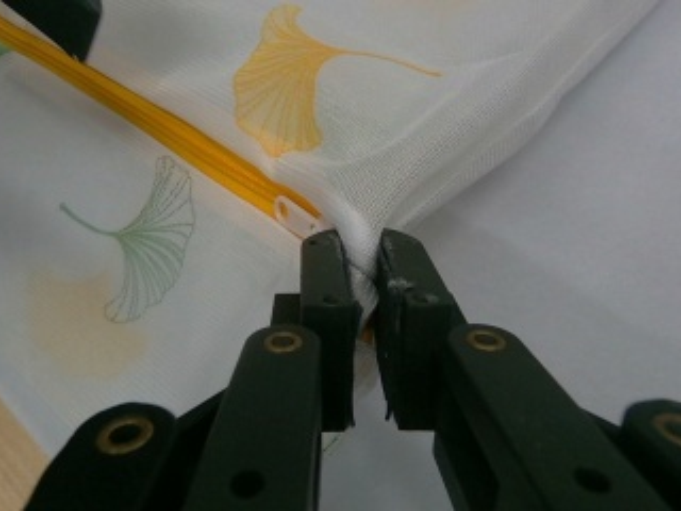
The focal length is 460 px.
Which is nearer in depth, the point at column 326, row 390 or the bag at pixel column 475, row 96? the point at column 326, row 390
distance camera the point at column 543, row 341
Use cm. about 12.9 cm
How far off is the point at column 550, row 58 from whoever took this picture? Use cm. about 12.9 cm
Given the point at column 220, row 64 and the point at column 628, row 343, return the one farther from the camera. the point at column 220, row 64
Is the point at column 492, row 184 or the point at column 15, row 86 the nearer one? the point at column 492, row 184
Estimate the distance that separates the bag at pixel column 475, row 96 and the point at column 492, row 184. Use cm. about 3.9 cm
